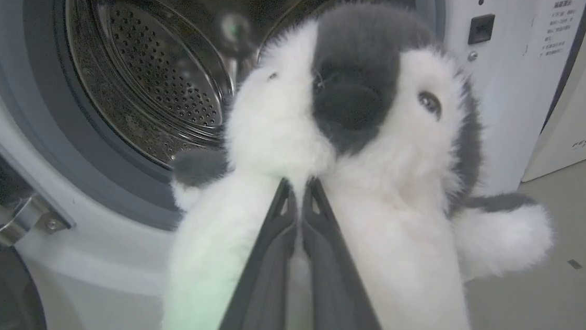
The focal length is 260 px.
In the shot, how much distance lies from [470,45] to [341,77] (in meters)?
0.19

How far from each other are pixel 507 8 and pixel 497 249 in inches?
8.29

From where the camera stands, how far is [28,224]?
0.668ft

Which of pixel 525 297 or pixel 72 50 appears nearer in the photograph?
pixel 72 50

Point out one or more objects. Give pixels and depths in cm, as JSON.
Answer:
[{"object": "plush toy", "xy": [370, 142], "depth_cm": 9.9}]

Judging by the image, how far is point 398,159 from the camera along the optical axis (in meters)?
0.10

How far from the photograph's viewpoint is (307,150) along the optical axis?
0.10 meters

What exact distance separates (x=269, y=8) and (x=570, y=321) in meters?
0.79

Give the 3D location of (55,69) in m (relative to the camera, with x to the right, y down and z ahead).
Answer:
(-0.189, -0.076, 0.203)

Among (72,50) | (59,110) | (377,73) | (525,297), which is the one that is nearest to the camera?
(377,73)

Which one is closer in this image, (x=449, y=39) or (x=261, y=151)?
(x=261, y=151)

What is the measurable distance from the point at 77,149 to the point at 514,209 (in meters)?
0.30

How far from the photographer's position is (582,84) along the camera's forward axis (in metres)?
0.45

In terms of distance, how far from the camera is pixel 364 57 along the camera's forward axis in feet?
0.34

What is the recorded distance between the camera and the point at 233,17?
493mm

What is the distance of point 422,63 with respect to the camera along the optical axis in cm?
10.5

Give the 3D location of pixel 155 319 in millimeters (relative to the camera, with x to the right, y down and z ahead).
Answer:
(-169, 191, 315)

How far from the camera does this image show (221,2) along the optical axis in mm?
474
